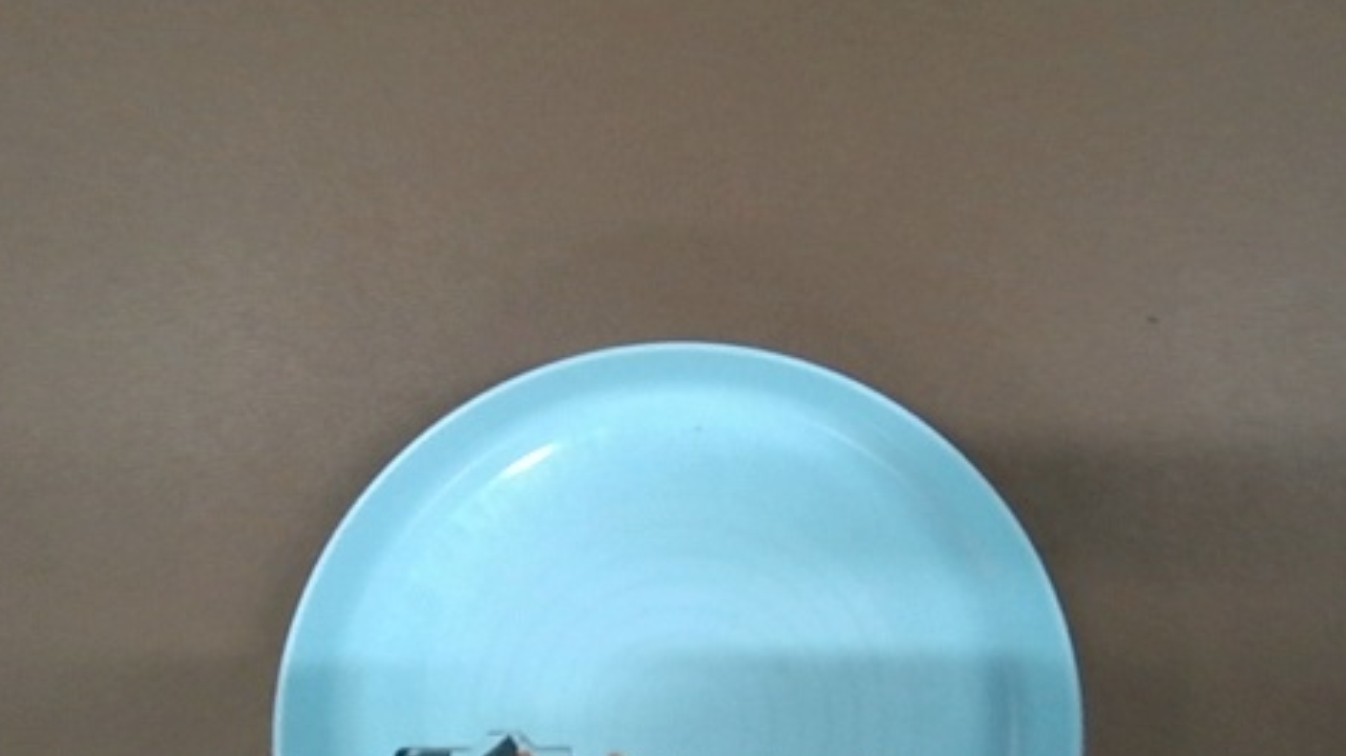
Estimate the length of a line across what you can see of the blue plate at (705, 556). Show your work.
Actual span ≈ 17.6 cm
Edges: (314, 578), (1071, 668)
Apparent span = sqrt((1071 - 314)^2 + (668 - 578)^2) = 762 px
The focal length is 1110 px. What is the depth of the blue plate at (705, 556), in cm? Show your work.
Depth = focal length * actual span / apparent span = 1110 * 17.6 / 762 = 25.6 cm
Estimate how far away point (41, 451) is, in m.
0.266
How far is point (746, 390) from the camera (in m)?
0.259
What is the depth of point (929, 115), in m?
0.270
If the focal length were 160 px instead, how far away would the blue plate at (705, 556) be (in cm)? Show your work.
Depth = focal length * actual span / apparent span = 160 * 17.6 / 762 = 3.7 cm
